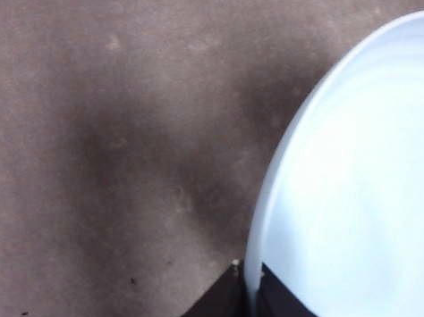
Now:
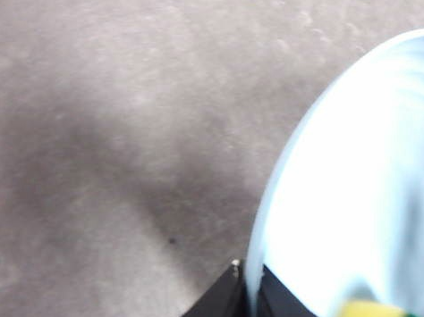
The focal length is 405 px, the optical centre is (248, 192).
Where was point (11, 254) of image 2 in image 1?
[189, 191]
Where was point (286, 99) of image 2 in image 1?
hidden
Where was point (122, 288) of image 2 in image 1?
hidden
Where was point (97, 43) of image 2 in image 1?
[269, 43]
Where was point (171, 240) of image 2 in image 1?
hidden
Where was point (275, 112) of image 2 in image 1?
hidden
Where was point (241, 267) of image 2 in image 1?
on the gripper
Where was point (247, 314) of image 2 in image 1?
on the gripper
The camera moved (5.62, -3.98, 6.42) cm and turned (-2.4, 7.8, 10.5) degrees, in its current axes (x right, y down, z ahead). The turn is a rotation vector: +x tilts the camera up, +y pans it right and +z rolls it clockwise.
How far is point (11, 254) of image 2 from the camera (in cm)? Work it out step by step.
Same point in image 1: (189, 191)
Lens distortion: small
Without the rotation = (189, 191) rotated by (2.4, -7.8, -10.5) degrees = (131, 190)
Parallax in x = 131 − 11 = 120 px
Pixels from centre = 131 − 248 = -117 px
Depth = (focal length × move right − pixels from centre × move ahead) ÷ parallax = (405 × 5.62 − (-117) × 6.42) ÷ 120 = (2276.1 − (-751.14)) ÷ 120 = 3027.24 ÷ 120 = 25.2 cm
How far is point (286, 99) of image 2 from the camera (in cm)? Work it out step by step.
Same point in image 1: hidden, so can't triangulate
Depth ≈ 33.8 cm
